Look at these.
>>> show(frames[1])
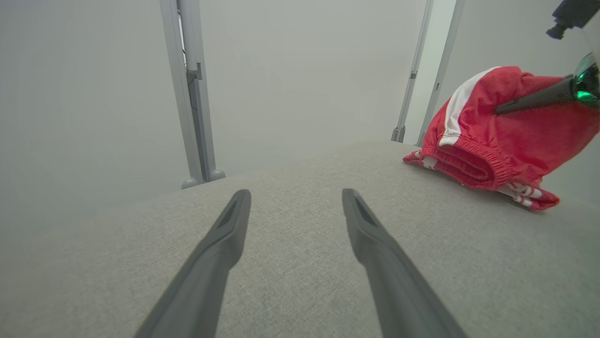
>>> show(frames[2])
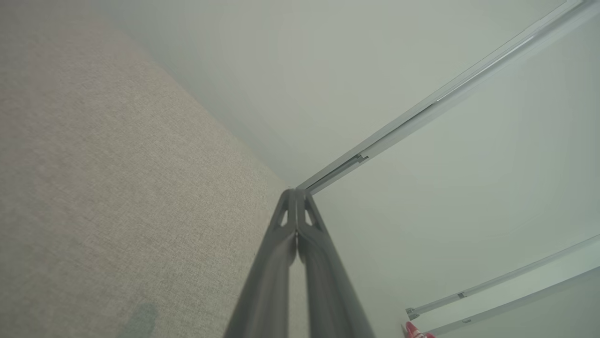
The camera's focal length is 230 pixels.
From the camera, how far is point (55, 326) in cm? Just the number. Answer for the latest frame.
11.1
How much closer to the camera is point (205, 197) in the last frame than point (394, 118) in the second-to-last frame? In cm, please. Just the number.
76.2
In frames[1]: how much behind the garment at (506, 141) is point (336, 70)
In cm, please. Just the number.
44.9
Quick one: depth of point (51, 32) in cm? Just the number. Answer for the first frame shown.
31.6
